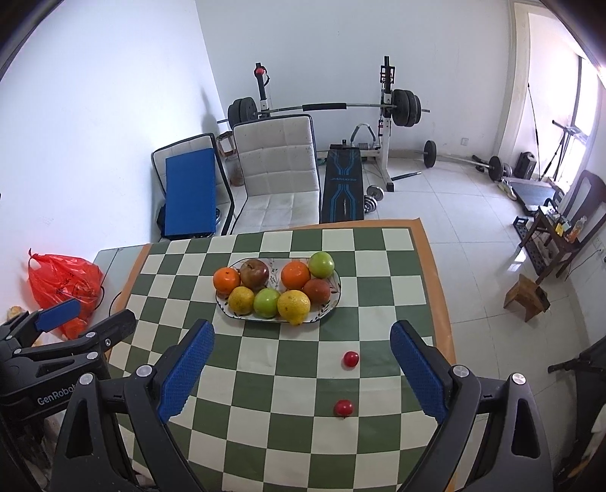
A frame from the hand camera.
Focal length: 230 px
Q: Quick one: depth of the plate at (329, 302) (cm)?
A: I'd estimate 46.2 centimeters.
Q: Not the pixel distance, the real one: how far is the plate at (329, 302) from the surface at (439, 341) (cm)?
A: ~24.7 centimeters
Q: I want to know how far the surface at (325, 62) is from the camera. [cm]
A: Estimated at 146.6 centimeters.
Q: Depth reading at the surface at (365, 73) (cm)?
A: Maybe 151.4 centimeters.
